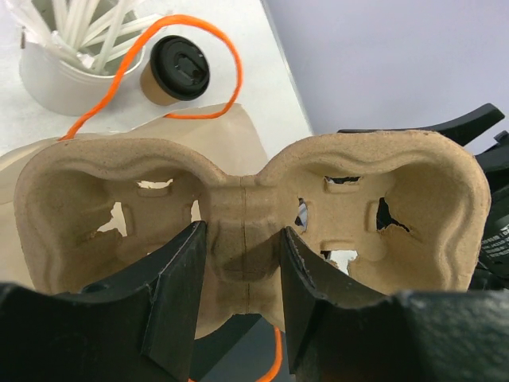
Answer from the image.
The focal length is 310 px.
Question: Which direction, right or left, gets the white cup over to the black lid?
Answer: right

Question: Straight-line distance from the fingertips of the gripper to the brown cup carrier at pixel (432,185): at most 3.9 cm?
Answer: no

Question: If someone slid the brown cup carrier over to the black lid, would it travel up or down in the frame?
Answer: up

